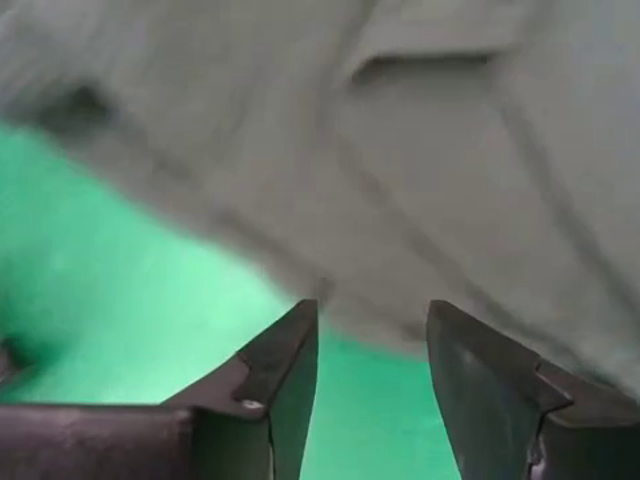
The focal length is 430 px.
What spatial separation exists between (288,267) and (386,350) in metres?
0.04

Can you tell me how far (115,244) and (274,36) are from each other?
0.324 ft

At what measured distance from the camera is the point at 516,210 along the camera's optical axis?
150mm

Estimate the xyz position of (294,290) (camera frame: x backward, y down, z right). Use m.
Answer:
(-0.154, 0.018, -0.009)

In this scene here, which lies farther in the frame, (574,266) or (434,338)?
(574,266)

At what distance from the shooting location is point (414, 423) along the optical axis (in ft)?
0.48

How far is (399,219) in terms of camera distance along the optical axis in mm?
154

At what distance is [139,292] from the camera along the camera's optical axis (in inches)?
6.33

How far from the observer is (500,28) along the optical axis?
0.502ft

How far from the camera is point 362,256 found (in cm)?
15.4

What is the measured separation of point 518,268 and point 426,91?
7.1 centimetres

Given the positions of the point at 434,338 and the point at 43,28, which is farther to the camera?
the point at 43,28

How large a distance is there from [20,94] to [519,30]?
6.96 inches

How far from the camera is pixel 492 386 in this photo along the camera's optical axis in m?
0.07

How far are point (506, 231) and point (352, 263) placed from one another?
54mm

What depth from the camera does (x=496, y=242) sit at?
0.15 meters

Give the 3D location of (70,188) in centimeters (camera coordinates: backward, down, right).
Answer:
(-16.8, -2.0, -9.8)

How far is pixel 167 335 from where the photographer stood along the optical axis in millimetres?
158

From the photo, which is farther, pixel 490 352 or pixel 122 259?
pixel 122 259

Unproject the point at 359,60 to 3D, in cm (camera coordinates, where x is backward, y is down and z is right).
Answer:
(-15.9, -6.6, 1.4)
